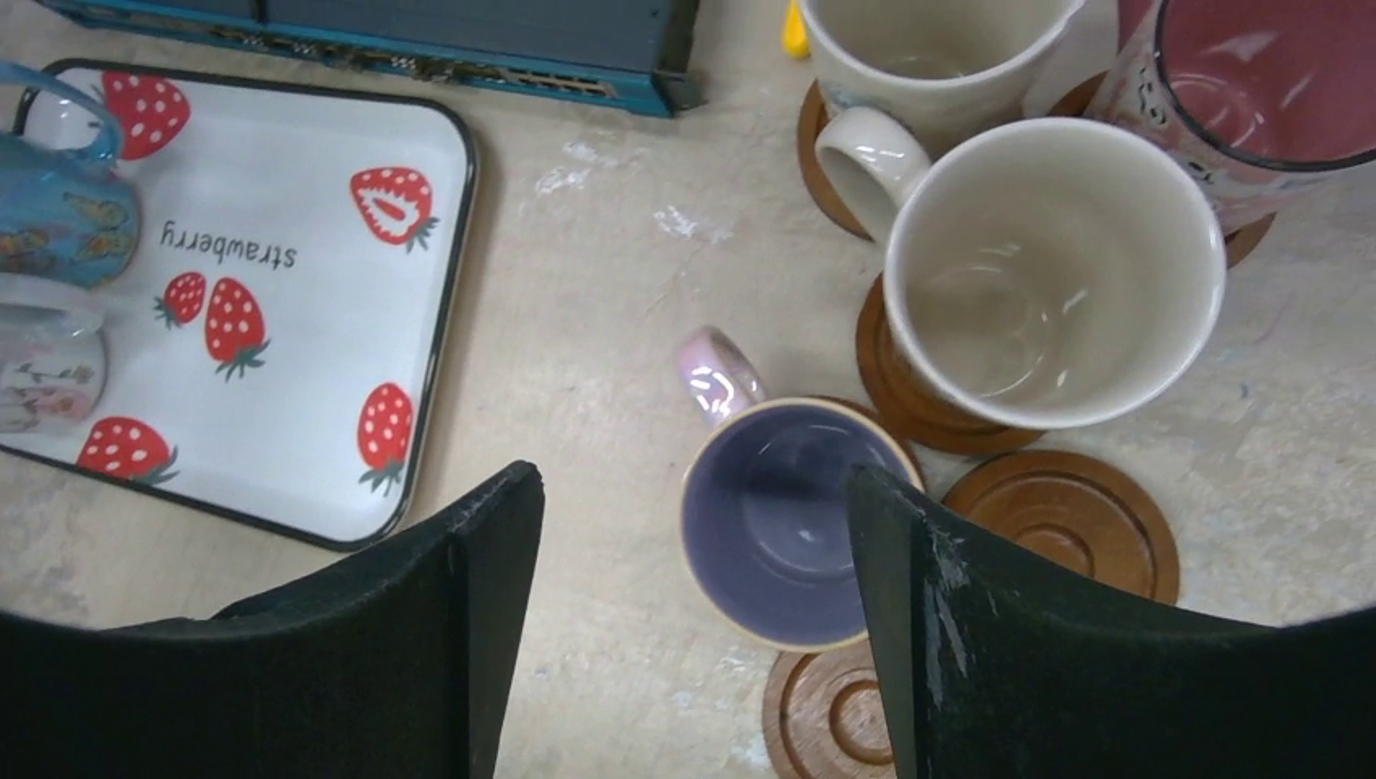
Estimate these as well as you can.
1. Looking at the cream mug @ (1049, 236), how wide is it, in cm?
It measures about 9.3 cm.
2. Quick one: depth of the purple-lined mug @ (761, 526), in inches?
I'd say 13.6 in.
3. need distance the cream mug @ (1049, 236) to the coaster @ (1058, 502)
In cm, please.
Around 12.9 cm.
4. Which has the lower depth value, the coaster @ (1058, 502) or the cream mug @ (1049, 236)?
The cream mug, by the look of it.
